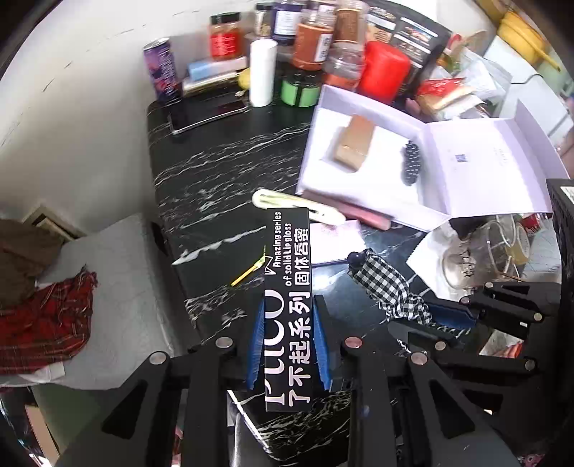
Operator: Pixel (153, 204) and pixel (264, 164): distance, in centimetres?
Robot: About 57.0 centimetres.
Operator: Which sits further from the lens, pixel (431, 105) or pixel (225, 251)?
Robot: Pixel (431, 105).
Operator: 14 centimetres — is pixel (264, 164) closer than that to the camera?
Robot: Nope.
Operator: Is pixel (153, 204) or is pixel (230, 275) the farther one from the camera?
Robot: Pixel (153, 204).
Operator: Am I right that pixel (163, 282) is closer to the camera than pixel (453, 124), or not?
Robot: Nope.
